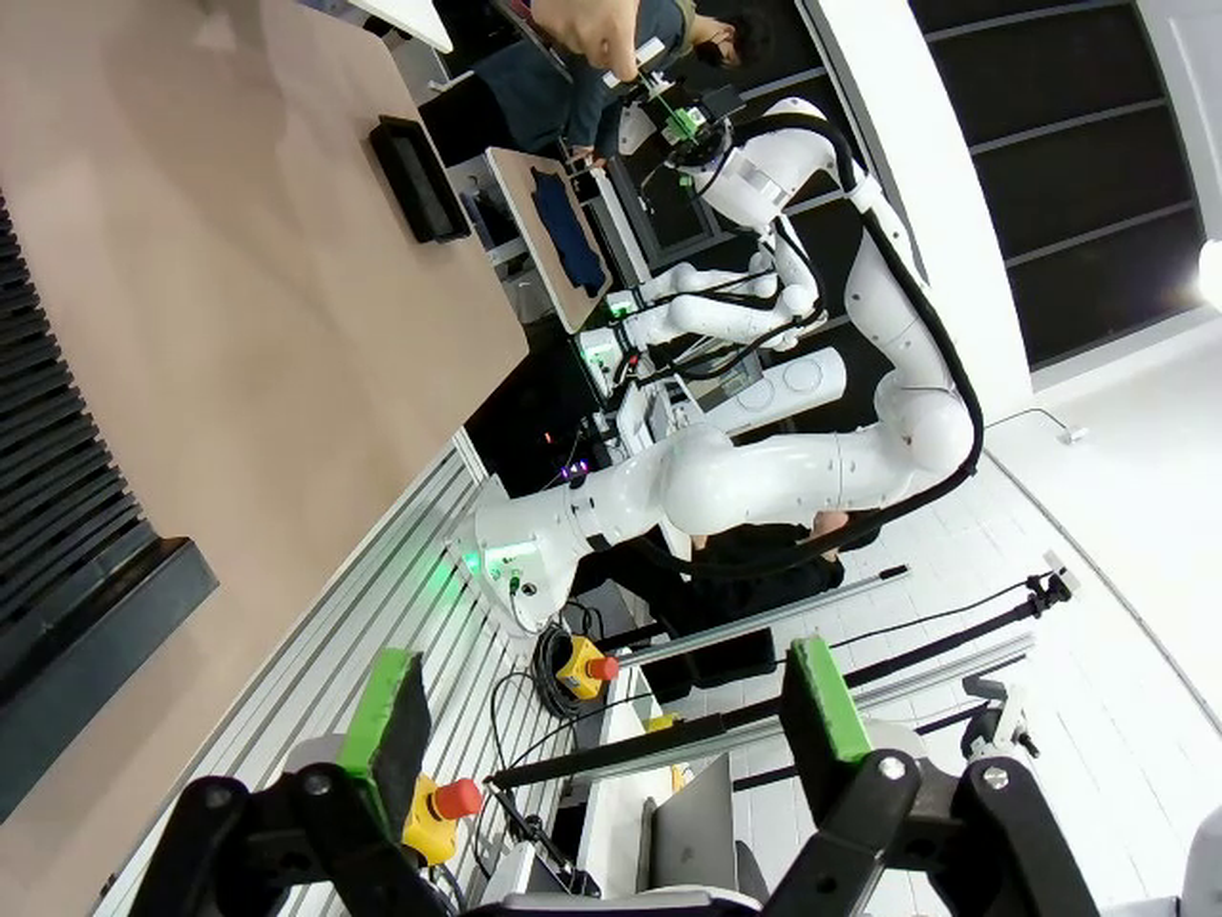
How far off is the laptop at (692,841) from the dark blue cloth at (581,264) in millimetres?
1922 mm
